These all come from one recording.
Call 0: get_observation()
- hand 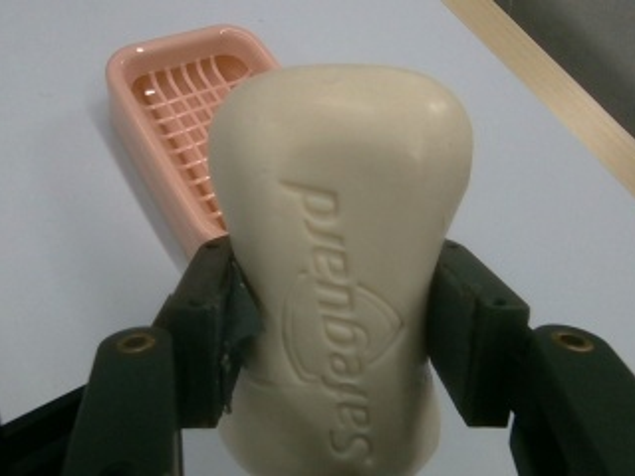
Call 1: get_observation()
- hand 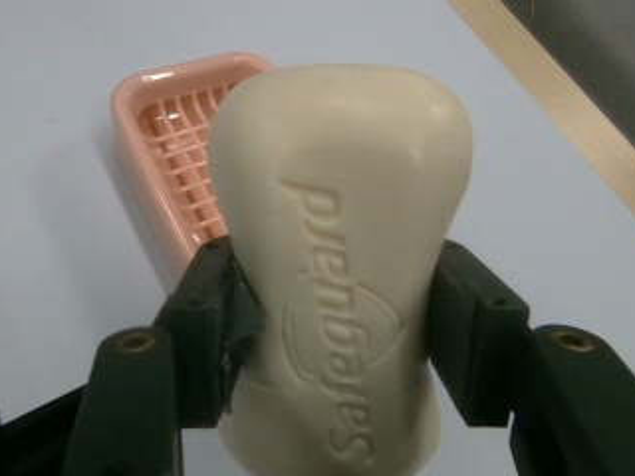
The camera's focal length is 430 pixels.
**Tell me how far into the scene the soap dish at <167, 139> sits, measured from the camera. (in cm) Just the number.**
20.4

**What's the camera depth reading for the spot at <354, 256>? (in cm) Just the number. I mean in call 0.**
7.7

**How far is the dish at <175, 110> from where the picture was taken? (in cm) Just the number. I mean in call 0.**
22.0

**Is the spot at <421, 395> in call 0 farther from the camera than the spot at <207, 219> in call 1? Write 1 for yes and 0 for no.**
0

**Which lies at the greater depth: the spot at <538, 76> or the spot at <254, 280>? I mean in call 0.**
spot at <538, 76>

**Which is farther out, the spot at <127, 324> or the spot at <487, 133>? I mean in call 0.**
spot at <487, 133>

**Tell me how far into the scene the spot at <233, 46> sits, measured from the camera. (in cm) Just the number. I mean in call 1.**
25.7

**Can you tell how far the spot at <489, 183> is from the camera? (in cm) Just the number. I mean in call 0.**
27.7

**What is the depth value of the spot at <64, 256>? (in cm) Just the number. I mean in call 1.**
18.1

